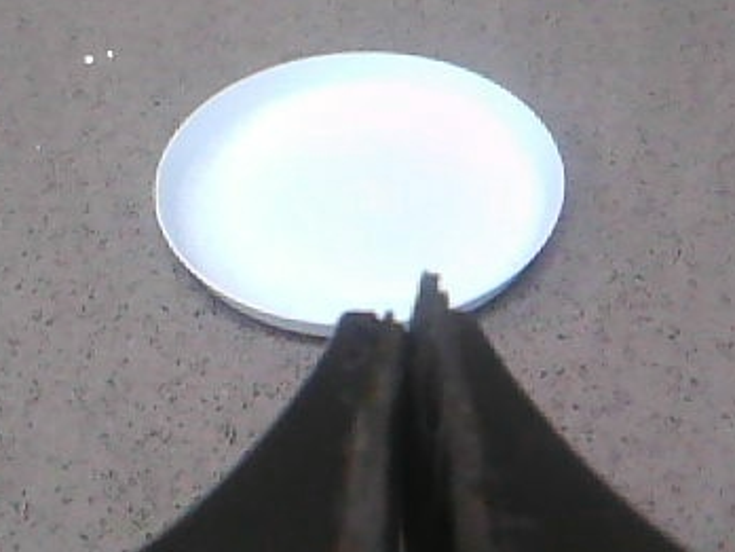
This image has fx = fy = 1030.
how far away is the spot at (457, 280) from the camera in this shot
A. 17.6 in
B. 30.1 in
A.
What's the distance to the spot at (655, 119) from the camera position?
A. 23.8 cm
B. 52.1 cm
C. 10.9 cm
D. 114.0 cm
B.
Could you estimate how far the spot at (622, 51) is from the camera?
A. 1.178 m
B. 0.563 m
B.
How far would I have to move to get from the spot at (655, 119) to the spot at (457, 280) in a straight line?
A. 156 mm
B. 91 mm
A.
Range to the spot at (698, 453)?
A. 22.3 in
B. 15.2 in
B.
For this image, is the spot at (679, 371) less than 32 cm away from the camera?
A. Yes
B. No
B.
